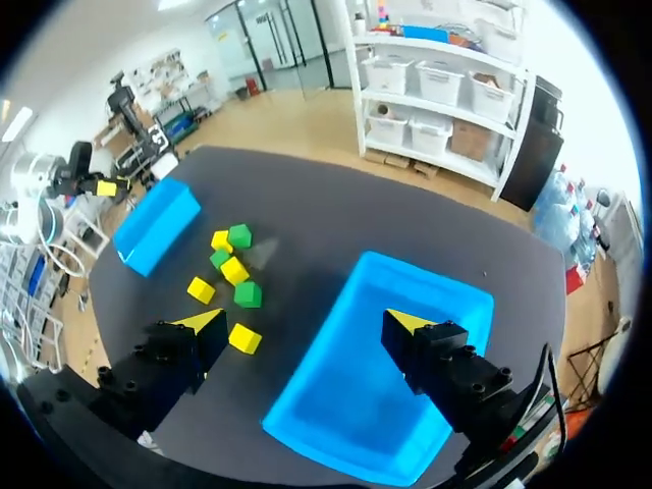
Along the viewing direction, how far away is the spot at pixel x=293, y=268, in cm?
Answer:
32.5 cm
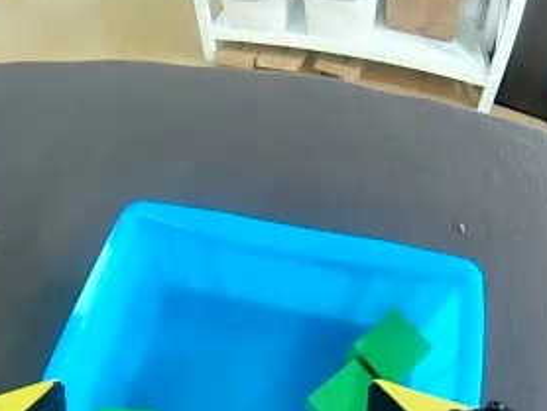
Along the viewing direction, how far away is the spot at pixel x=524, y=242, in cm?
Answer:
25.3 cm
